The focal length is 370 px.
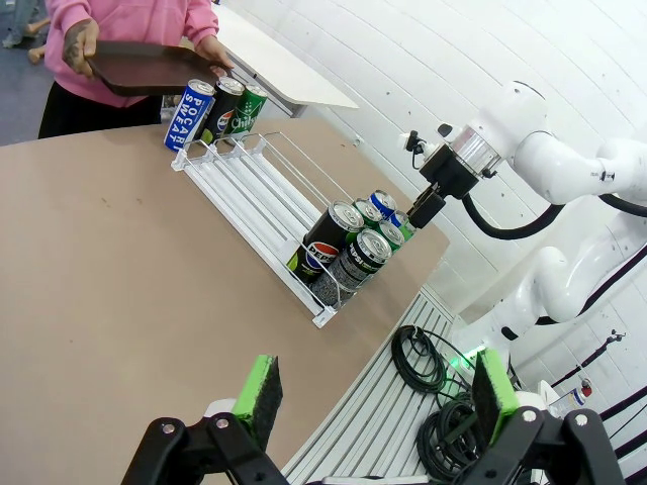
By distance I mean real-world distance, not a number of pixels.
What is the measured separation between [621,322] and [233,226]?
2089mm

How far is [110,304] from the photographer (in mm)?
373

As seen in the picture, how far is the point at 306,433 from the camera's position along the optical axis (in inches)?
16.14

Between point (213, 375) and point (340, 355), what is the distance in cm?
20.5

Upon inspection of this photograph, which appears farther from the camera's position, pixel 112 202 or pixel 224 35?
pixel 224 35

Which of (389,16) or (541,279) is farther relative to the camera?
(389,16)

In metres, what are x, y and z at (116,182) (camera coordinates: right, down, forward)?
(-0.316, -0.099, 0.494)

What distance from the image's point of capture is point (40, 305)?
12.36 inches

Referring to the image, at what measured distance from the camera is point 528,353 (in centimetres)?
189.9

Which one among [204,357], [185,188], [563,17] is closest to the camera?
[204,357]

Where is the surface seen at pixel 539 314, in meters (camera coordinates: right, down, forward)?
(0.561, 0.176, 0.825)

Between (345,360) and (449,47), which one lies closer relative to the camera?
(345,360)

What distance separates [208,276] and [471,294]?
1.882 metres

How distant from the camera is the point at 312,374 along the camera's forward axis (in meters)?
0.479

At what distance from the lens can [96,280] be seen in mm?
381

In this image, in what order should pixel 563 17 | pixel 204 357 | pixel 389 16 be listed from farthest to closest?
pixel 389 16 > pixel 563 17 > pixel 204 357

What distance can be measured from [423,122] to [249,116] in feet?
4.577

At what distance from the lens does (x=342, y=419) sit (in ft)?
2.039

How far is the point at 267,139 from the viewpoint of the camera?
2.805ft

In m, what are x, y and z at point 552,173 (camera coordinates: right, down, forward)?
(0.340, -0.109, 0.461)

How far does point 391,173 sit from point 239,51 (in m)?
1.122

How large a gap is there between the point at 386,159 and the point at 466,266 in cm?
77.3

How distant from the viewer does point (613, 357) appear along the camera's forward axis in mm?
1581
